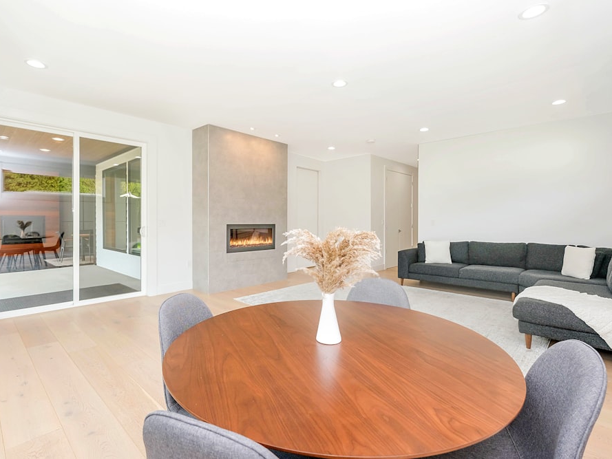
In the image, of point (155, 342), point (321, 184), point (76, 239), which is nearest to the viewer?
point (155, 342)

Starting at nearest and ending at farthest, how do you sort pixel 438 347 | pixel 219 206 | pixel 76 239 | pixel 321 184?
1. pixel 438 347
2. pixel 76 239
3. pixel 219 206
4. pixel 321 184

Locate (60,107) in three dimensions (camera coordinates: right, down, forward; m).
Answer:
(-2.96, -1.48, 3.66)

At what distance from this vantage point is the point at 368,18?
7.40 ft

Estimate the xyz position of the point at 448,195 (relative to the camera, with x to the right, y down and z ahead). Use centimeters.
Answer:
(253, -60, 577)

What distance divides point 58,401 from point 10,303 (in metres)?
2.49

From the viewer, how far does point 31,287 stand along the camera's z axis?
368cm

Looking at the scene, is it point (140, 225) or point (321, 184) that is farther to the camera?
point (321, 184)

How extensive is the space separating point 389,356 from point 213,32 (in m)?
2.51

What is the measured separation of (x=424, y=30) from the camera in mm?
2424

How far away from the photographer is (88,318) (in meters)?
3.43

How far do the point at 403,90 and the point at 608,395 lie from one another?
121 inches

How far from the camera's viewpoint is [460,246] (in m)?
5.36

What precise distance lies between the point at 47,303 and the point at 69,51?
2.91 metres

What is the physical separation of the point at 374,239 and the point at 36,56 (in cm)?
338

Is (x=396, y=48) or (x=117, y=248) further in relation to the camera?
(x=117, y=248)

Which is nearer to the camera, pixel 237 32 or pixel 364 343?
pixel 364 343

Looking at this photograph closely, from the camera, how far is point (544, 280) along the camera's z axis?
3.70 m

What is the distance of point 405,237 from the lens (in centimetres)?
795

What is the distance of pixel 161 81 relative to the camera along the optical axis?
3.16 meters

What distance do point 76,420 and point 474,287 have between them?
4904mm

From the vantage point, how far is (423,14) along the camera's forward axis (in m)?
2.23

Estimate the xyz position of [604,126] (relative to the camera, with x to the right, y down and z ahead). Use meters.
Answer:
(4.01, -1.39, 4.48)
